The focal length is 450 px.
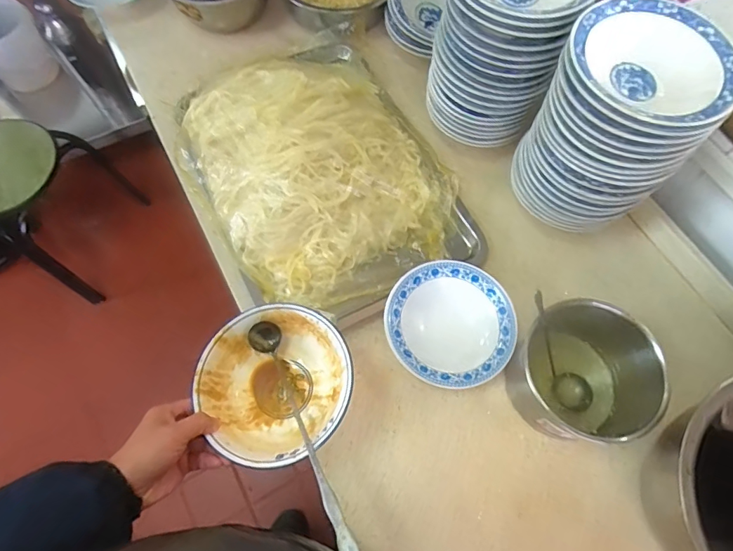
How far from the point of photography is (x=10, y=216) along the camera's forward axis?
1.113 meters

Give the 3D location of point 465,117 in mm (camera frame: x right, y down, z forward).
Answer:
(144, -230, 653)

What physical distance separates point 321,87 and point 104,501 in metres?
0.568

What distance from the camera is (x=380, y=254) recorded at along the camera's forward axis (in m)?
0.655

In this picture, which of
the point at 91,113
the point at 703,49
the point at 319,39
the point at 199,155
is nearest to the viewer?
the point at 703,49

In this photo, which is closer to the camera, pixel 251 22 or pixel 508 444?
pixel 508 444

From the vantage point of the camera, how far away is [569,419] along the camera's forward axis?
1.848 ft

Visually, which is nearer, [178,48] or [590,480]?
[590,480]

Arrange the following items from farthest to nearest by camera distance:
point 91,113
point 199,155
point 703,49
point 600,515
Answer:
point 91,113 > point 199,155 > point 600,515 > point 703,49

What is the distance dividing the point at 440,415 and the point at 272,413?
219 mm

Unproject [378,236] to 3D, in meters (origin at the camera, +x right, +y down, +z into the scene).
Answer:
(0.018, -0.056, 0.641)

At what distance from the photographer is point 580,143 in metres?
0.506

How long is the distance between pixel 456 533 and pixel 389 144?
0.518m

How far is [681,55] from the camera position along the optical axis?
0.479 metres

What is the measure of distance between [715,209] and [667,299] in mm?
140

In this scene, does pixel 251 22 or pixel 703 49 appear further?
pixel 251 22

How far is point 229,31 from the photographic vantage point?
85.5 cm

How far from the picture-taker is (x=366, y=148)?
25.56 inches

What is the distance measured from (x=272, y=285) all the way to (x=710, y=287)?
0.606m

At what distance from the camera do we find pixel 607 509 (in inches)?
21.11

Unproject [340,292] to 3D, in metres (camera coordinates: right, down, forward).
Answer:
(-0.036, 0.023, 0.619)

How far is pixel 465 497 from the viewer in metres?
0.537

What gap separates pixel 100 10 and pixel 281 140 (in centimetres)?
57.7
